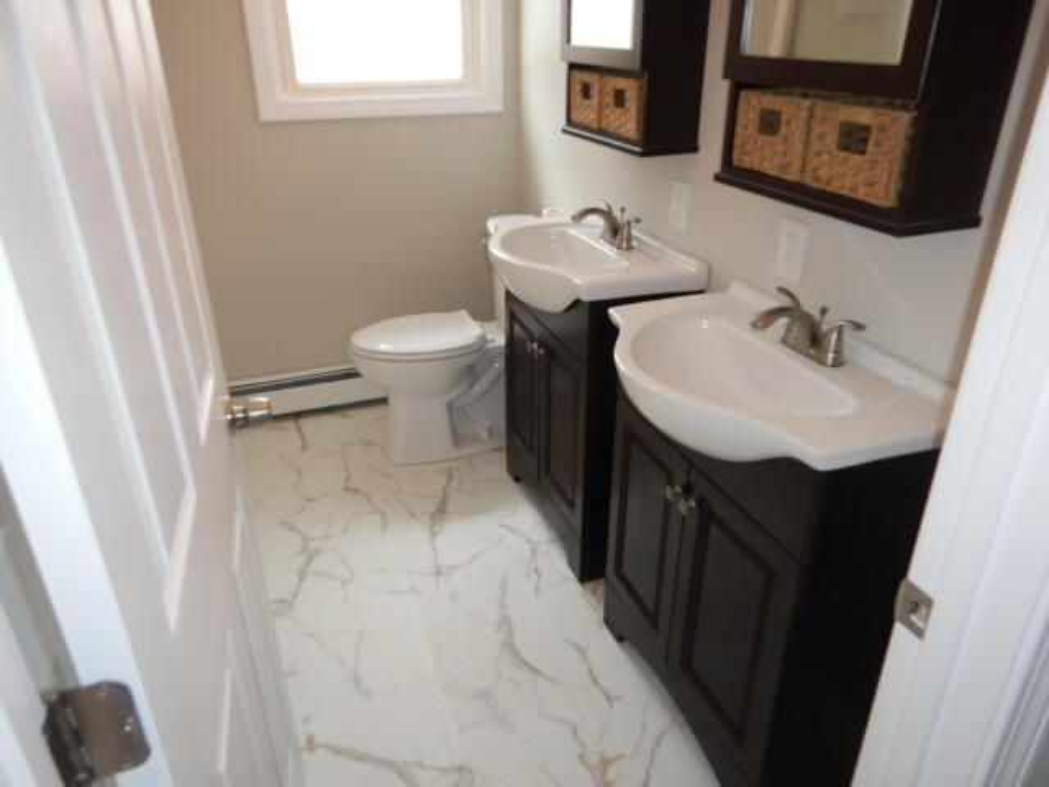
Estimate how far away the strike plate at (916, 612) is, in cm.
76.3
